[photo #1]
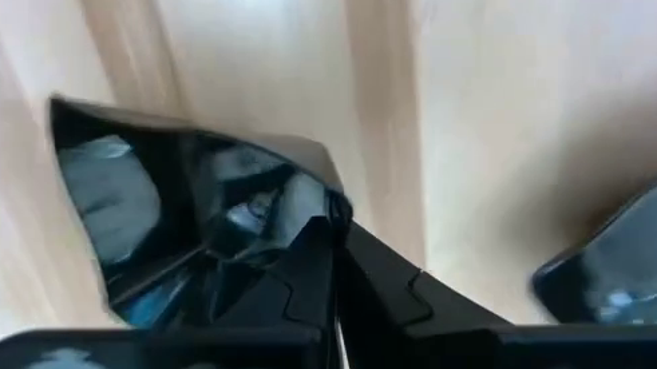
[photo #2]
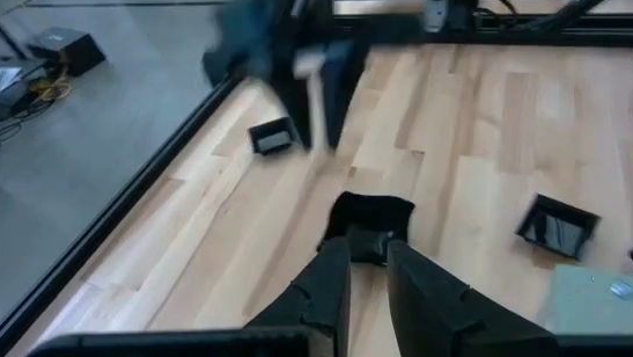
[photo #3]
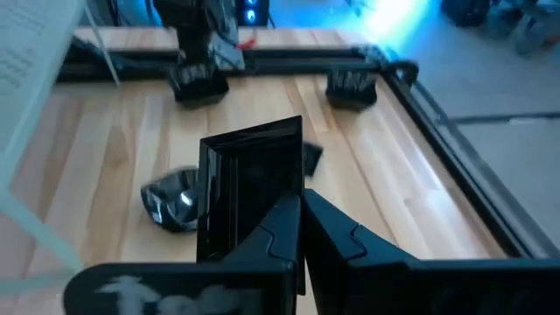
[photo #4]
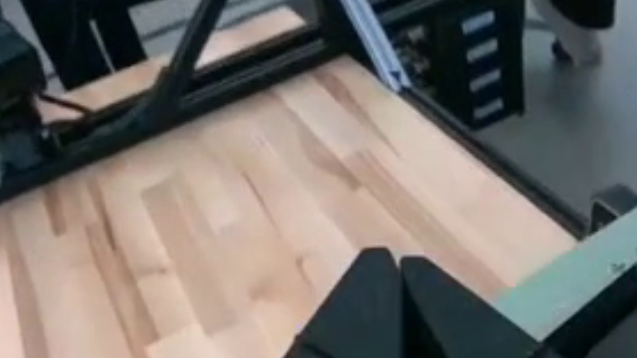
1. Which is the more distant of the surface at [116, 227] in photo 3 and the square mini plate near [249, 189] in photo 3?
the surface at [116, 227] in photo 3
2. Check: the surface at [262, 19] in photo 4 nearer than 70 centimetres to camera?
nope
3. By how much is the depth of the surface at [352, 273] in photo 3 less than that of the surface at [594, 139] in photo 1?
9.2 centimetres
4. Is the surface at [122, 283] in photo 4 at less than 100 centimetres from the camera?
yep
